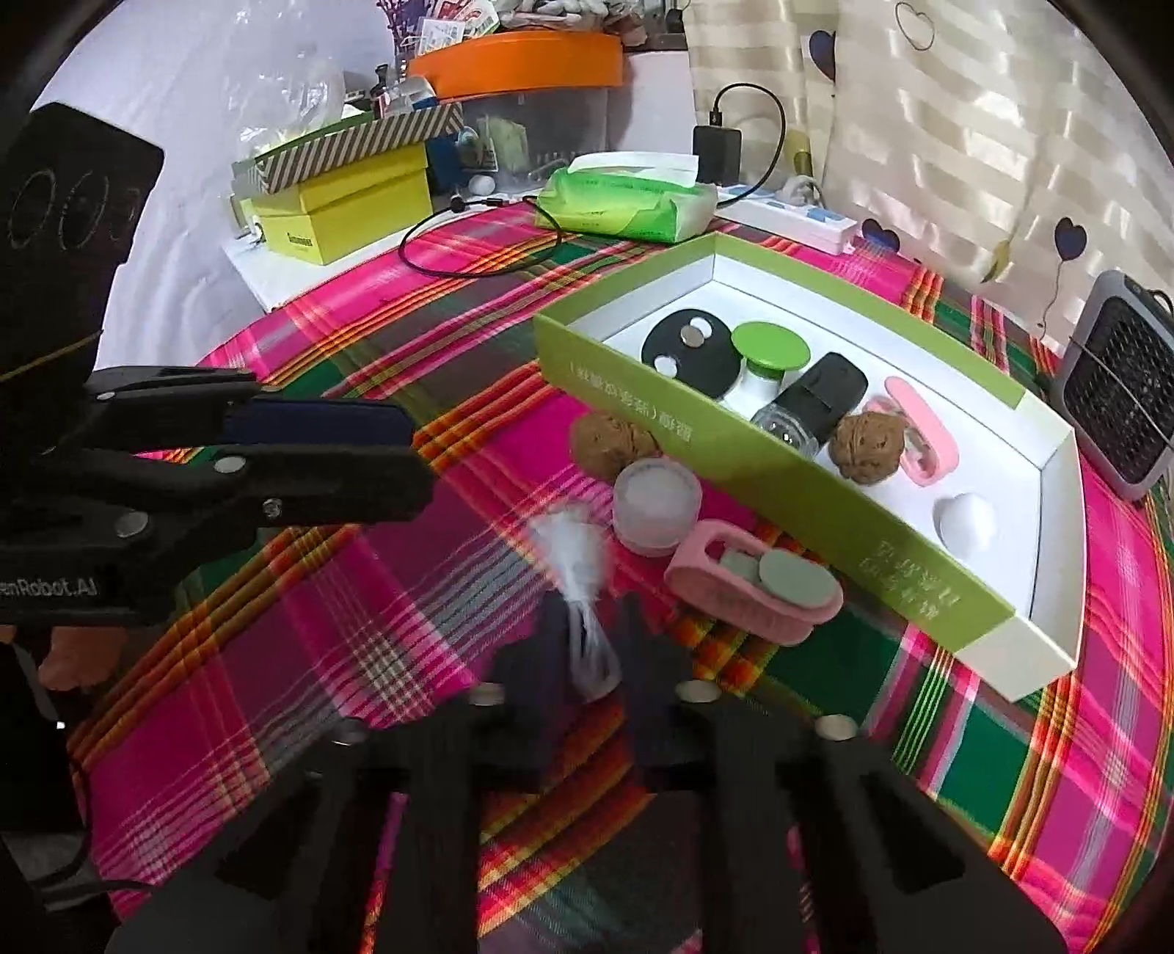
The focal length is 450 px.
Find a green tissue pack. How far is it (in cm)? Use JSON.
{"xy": [628, 199], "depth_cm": 30.4}
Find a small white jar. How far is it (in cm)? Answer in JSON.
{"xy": [655, 507], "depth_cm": 13.4}
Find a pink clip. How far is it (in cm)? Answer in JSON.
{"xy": [756, 580], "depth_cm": 11.3}
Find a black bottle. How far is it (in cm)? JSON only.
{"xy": [815, 401], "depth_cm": 15.6}
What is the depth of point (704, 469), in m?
0.156
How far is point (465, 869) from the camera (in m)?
0.041
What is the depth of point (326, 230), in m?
0.338
